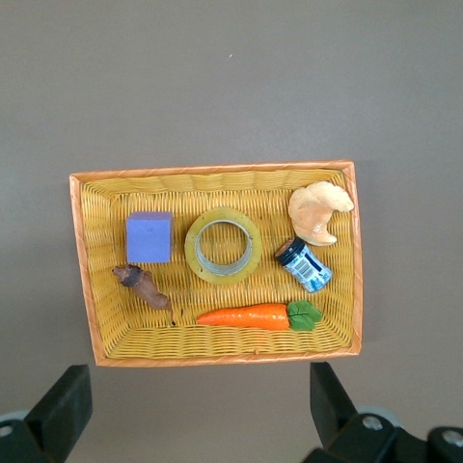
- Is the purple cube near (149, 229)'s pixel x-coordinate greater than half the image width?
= no
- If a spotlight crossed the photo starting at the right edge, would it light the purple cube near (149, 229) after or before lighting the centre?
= after
